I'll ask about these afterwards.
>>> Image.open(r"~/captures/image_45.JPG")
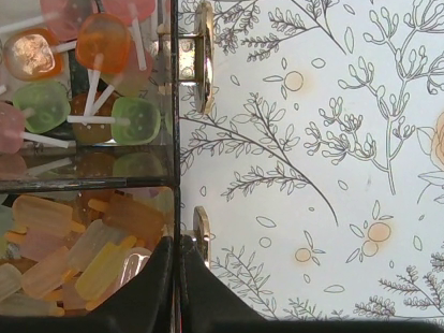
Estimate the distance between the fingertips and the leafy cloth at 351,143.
11.2 cm
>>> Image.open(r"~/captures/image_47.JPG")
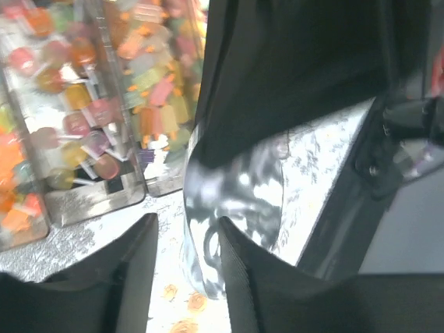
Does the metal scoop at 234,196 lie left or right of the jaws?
right
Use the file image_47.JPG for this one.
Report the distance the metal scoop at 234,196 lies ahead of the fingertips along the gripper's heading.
1.0 cm
